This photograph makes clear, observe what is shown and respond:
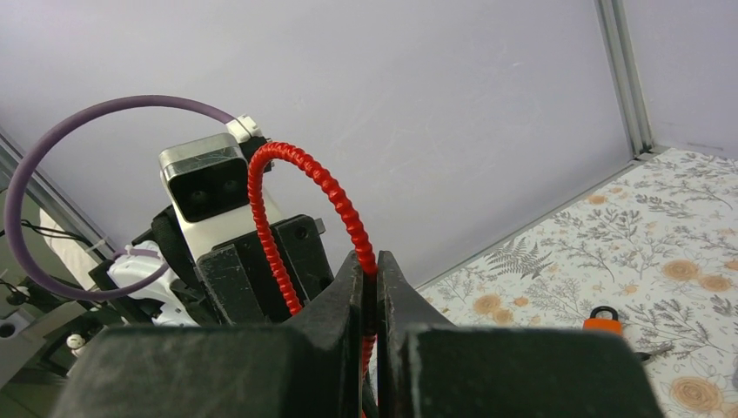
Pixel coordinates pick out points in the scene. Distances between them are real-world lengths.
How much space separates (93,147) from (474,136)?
0.681 metres

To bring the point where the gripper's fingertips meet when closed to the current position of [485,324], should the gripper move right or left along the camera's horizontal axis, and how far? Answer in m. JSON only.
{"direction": "right", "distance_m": 0.176}

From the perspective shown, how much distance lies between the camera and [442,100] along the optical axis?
70.4 centimetres

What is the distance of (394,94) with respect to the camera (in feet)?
2.246

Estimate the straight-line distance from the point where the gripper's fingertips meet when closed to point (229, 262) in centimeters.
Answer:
9.0

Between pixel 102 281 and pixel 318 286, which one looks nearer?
pixel 318 286

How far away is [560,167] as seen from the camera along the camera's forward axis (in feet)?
2.601

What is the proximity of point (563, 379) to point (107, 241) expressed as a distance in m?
0.825

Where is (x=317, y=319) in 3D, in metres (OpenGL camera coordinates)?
(-0.012, -0.023, -0.082)

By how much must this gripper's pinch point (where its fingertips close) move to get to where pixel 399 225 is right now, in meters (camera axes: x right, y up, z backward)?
(0.057, -0.008, -0.628)

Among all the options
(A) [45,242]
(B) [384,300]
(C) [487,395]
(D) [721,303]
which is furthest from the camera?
(A) [45,242]

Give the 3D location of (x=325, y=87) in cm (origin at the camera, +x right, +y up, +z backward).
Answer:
(-8.3, 22.1, -66.1)

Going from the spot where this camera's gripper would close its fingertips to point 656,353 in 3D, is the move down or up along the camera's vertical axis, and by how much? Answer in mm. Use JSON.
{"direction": "down", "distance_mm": 143}

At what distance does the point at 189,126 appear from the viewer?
641 mm

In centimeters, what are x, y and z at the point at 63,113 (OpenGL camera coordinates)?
(-50.1, 16.1, -60.2)

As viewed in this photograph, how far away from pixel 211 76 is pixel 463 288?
566 millimetres

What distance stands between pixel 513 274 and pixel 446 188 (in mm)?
218

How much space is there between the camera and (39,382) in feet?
7.784

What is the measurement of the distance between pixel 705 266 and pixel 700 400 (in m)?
0.195

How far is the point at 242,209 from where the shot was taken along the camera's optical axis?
0.226 meters

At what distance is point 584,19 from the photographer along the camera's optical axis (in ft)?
2.276

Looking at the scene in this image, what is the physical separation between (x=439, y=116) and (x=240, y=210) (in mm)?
559

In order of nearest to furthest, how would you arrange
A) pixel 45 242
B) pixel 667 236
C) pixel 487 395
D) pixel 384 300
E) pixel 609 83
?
pixel 487 395, pixel 384 300, pixel 667 236, pixel 45 242, pixel 609 83

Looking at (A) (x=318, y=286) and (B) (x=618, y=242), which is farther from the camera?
(B) (x=618, y=242)

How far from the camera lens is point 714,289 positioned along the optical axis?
1.495ft

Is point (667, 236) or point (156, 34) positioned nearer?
point (667, 236)

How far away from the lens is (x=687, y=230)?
546 mm
